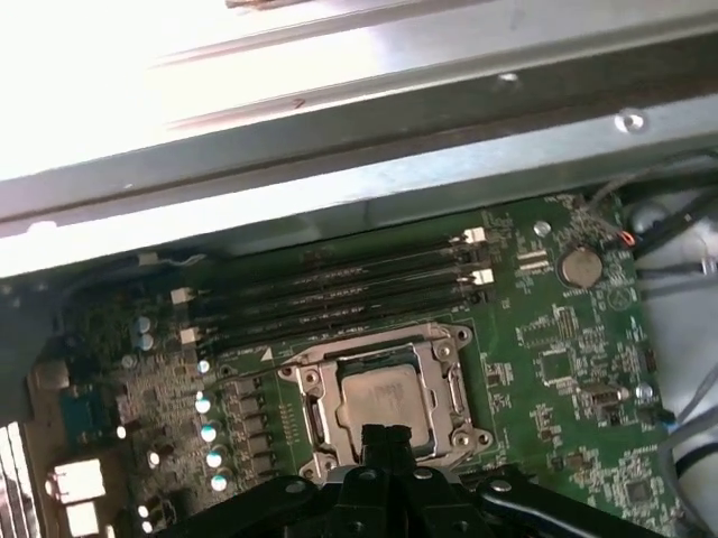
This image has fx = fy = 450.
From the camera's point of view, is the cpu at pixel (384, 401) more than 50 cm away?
No
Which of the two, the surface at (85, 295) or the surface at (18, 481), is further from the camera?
The surface at (85, 295)
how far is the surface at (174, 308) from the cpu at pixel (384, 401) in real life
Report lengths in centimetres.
Roughly 11.4 cm
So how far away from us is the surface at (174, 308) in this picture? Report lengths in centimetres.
Roughly 21.9 cm
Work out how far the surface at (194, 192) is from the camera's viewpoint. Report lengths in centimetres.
Roughly 8.6 cm
